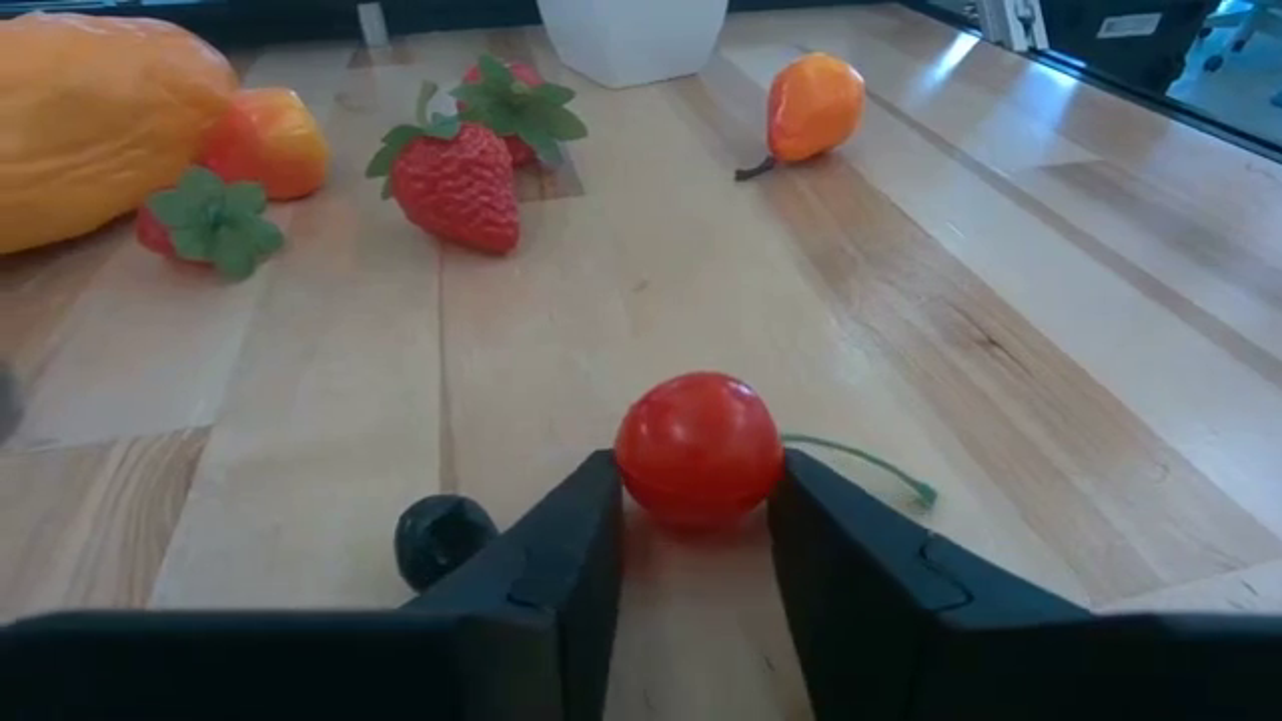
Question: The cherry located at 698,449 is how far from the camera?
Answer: approximately 9 centimetres

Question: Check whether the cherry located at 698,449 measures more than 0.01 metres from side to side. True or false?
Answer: true

